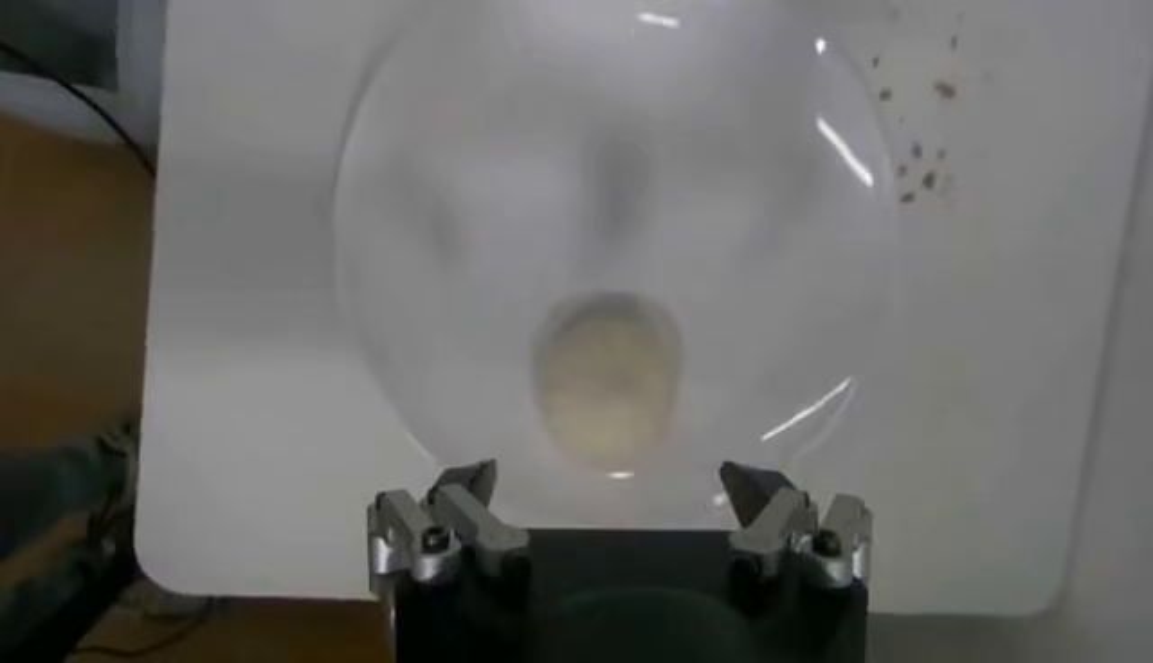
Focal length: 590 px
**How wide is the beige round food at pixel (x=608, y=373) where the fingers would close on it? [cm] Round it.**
8 cm.

